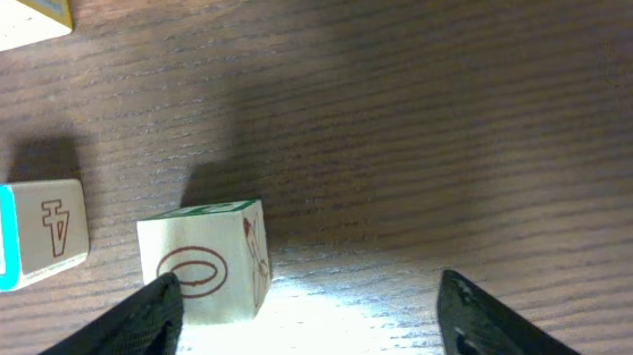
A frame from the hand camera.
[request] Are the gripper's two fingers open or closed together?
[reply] The gripper's fingers are open, with a wide gap between them.
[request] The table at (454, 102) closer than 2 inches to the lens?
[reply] no
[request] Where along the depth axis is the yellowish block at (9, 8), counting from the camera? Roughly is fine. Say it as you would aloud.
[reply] four inches
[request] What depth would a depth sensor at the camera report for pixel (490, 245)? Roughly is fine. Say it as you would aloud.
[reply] five inches
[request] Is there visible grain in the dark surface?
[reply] Yes, wavy grain lines.
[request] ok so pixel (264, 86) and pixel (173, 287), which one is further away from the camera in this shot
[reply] pixel (264, 86)
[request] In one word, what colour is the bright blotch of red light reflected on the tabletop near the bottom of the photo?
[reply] White
